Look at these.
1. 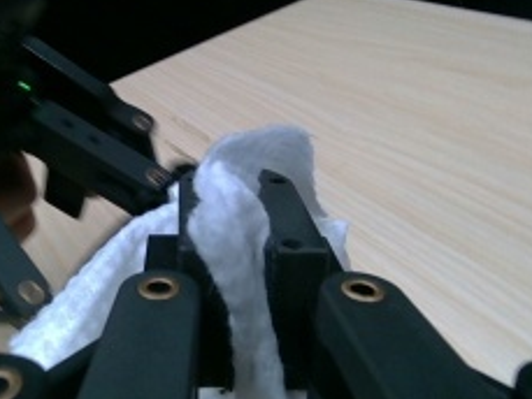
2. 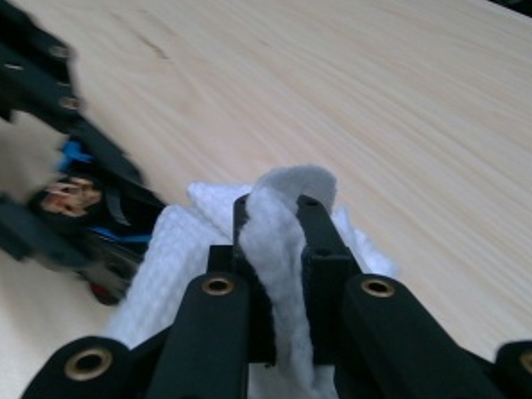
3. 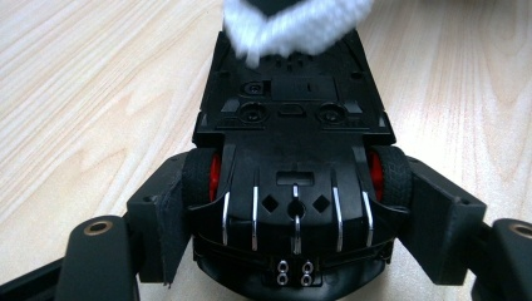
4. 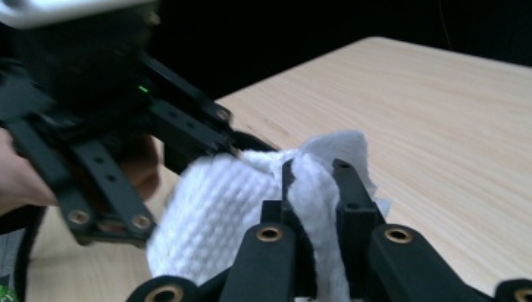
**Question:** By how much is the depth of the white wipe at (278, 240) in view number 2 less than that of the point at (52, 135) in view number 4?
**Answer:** 6.3 cm

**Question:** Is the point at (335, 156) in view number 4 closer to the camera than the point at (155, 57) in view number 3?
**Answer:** yes

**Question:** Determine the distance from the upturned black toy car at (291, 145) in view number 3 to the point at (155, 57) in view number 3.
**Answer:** 13.3 cm

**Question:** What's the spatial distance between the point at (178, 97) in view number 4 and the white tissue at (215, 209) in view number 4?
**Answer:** 9.9 cm

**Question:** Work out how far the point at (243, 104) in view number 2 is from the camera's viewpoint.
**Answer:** 27.2 cm

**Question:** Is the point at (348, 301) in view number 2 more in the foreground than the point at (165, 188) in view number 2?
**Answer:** yes

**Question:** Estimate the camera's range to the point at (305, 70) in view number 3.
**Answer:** 9.7 cm

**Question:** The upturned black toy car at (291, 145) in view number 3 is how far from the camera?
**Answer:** 7.8 cm

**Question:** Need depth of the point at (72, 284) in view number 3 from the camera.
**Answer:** 4.5 cm

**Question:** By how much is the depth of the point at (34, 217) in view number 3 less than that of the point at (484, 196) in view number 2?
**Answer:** 11.2 cm

